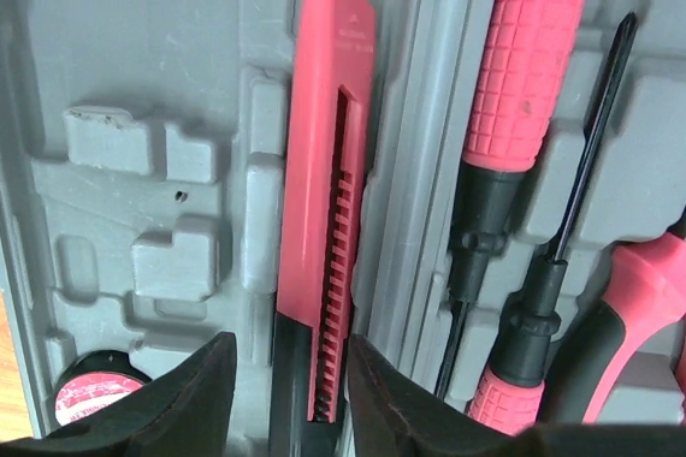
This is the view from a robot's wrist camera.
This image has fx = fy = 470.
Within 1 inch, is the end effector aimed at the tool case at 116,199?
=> No.
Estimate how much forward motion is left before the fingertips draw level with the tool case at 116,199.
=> 3.5 centimeters.
